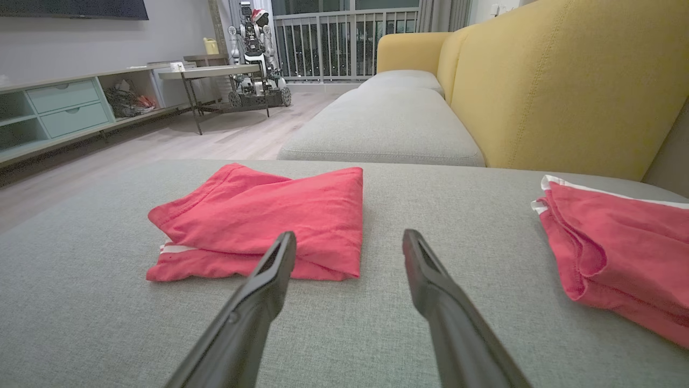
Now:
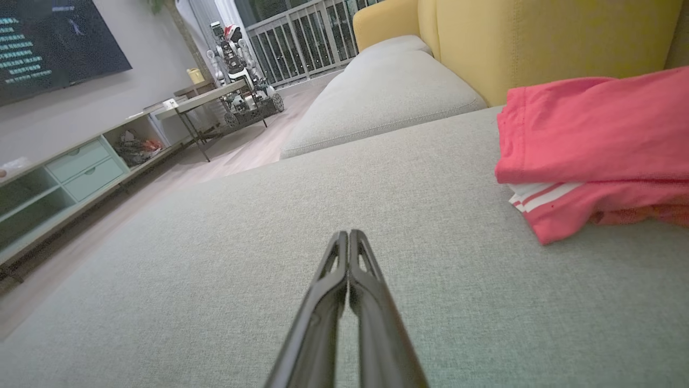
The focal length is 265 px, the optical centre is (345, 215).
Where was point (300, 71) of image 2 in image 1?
[315, 72]
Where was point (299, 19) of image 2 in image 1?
[328, 24]
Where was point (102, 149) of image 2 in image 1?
[92, 91]
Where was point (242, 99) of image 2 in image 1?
[251, 83]
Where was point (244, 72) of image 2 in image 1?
[261, 58]
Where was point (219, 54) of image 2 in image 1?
[241, 33]
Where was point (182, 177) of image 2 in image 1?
[168, 142]
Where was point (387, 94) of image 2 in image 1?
[397, 124]
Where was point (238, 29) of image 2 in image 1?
[266, 15]
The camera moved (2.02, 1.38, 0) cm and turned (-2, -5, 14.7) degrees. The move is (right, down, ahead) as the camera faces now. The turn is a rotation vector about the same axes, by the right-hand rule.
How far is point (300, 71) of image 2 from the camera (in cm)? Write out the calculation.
Match in image 1: (315, 72)
Lens distortion: small
Without the rotation = (315, 72) rotated by (2, 5, -14.7) degrees = (301, 71)
Shift in x = 301 − 300 = 1 px, too small to triangulate
Depth ≈ 389.7 cm
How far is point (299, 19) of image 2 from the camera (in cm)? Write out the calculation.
Match in image 1: (328, 24)
Lens distortion: small
Without the rotation = (328, 24) rotated by (2, 5, -14.7) degrees = (301, 20)
Shift in x = 301 − 299 = 2 px, too small to triangulate
Depth ≈ 351.2 cm
